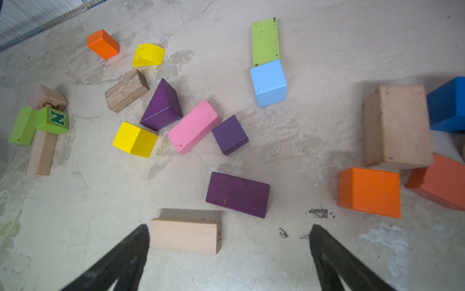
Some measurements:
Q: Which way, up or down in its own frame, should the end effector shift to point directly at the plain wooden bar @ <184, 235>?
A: down
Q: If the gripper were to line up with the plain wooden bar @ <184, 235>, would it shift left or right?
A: left
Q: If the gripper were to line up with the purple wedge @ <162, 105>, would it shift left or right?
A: left
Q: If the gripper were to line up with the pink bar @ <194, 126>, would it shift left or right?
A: left
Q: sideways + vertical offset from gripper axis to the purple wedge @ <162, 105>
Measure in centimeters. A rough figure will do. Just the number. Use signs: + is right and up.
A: [-8, 4]
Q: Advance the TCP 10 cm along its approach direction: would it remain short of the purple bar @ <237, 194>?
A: no
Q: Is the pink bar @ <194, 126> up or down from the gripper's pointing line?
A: up
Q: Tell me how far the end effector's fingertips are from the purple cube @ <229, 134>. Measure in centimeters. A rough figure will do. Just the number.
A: 10
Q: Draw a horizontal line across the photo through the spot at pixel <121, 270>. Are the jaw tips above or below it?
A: above
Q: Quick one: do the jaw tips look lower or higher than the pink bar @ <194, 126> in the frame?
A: lower
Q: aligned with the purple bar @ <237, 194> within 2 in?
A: yes
